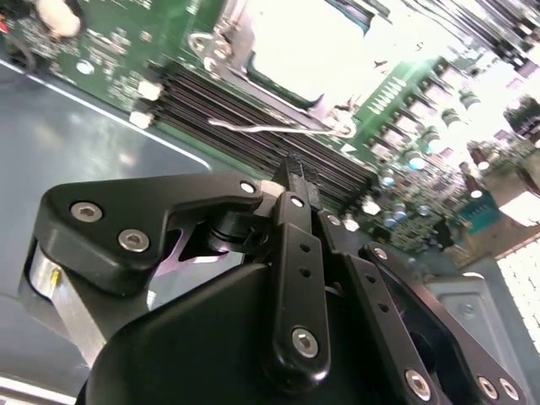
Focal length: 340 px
Depth of the spot at pixel (437, 211) from the viewer, in cm? A rough figure will do. Reply in plain English.
About 23 cm from the camera.

How far does the camera sit from the spot at pixel (285, 319), in cm? A rough figure will do. Reply in plain English.
Looks like 7 cm.

From the camera's viewpoint, is the spot at pixel (132, 124) closer in than the spot at pixel (128, 315)? Yes or no?
no

Is the camera closer to the spot at pixel (466, 340) than to the spot at pixel (489, 326)? Yes or no?
yes

Camera-to-spot at pixel (99, 205) range, in cm? A rough figure will do. Reply in plain English.
Approximately 8 cm.

